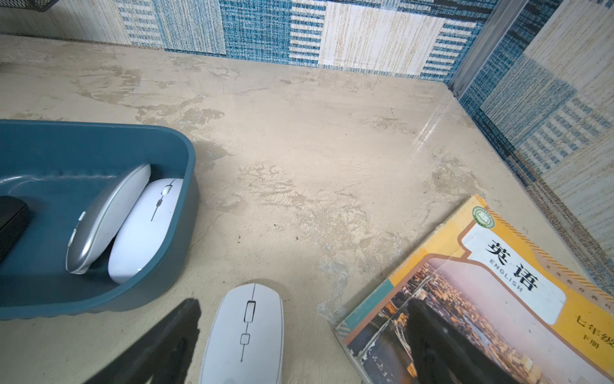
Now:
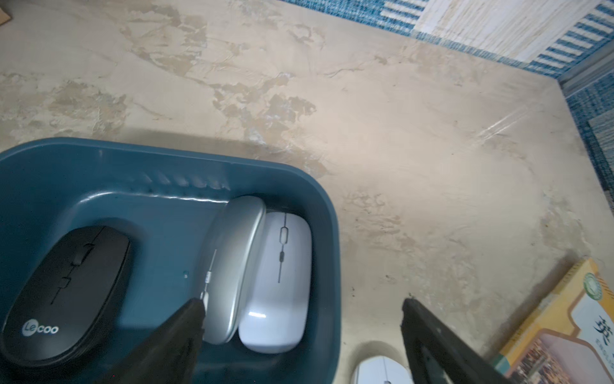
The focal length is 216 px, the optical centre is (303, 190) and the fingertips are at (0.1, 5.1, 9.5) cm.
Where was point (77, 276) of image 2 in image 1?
out of view
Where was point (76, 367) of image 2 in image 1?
out of view
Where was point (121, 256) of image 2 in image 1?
[11, 212]
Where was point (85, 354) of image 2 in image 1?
out of view
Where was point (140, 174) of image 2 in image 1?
[47, 153]
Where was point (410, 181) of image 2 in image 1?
[305, 155]
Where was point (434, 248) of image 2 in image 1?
[324, 201]
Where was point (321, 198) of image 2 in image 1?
[187, 148]
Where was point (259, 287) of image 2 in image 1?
[131, 225]
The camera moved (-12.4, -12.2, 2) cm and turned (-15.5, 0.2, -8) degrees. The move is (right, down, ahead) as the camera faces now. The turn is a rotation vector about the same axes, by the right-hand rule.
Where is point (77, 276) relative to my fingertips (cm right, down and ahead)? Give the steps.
In image 1: out of view, so can't triangulate
Estimated depth ≈ 15.9 cm
Right of the camera ≈ -16.7 cm
Down from the camera ≈ 5.9 cm
Offset = (right, down, depth) - fingertips = (-16.7, 5.9, 15.9) - (0.1, 5.1, 9.5) = (-16.8, 0.8, 6.4) cm
Between the fingers? no
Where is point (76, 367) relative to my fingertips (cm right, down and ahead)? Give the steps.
In image 1: out of view, so can't triangulate
Estimated depth ≈ 15.6 cm
Right of the camera ≈ -16.4 cm
Down from the camera ≈ 12.0 cm
Offset = (right, down, depth) - fingertips = (-16.4, 12.0, 15.6) - (0.1, 5.1, 9.5) = (-16.5, 6.9, 6.1) cm
Between the fingers? no
